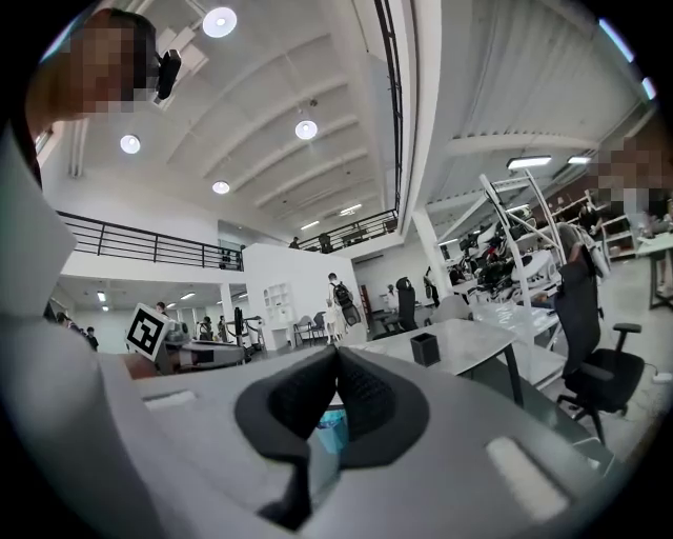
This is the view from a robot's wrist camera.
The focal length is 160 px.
The depth of the point at (447, 232) is 2.01 meters.
The depth of the pen holder located at (426, 350) is 0.58 meters.
In this photo, of the point at (292, 217) and the point at (460, 195), the one closer to the camera is the point at (460, 195).
The point at (230, 193) appears at a camera distance of 5.80 meters.
The depth at the point at (419, 206) is 2.83 meters.
The estimated depth of the point at (299, 258) from the camera is 4.78 meters.
The camera is separated from the point at (380, 174) by 5.42 meters.
